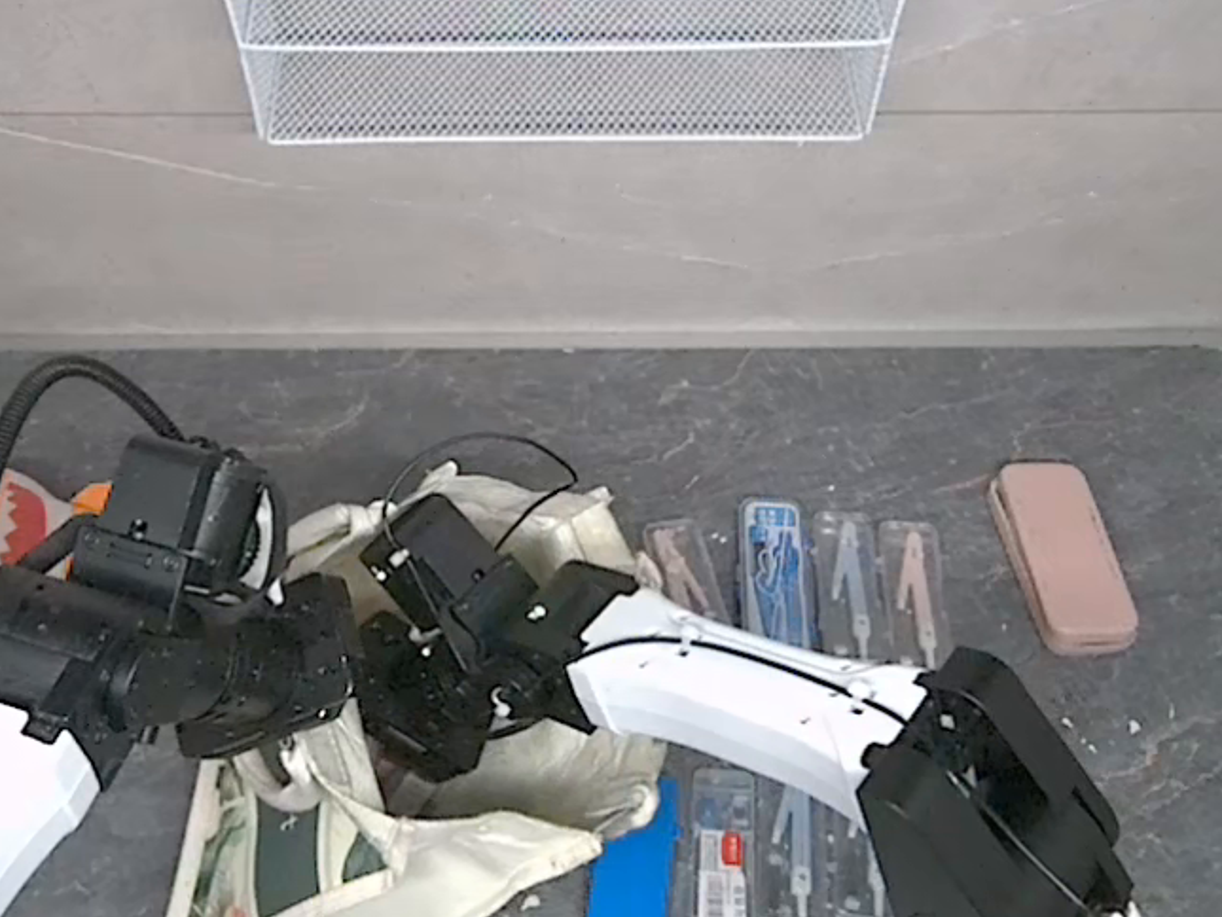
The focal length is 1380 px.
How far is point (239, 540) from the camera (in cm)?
60.5
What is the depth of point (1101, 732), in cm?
99.1
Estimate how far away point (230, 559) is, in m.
0.602
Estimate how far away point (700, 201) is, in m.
1.158
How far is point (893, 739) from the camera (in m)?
0.579
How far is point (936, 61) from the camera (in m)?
1.051
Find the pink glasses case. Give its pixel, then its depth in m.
(1080, 593), 1.044 m
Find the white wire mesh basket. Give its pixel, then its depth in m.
(330, 48), 1.008 m
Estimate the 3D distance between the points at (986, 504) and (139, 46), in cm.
75.4
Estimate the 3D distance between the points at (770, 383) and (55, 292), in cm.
63.8
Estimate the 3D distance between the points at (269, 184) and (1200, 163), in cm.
76.1
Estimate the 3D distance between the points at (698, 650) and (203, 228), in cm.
68.6
